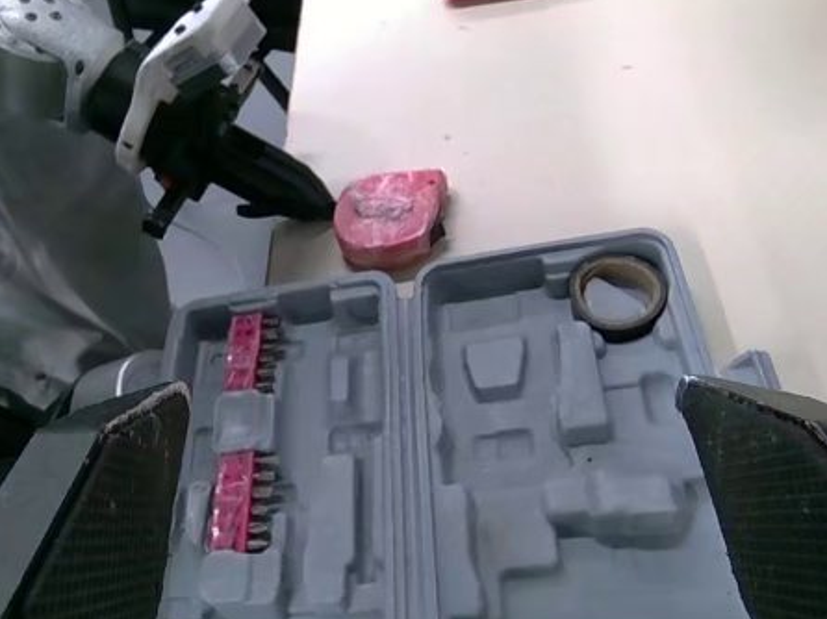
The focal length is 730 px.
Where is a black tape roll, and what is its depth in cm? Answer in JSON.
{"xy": [616, 269], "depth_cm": 33.6}
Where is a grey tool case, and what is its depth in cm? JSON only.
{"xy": [496, 516], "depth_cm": 29.1}
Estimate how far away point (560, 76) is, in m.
0.434
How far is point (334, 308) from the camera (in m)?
0.363
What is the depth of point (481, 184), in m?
0.405
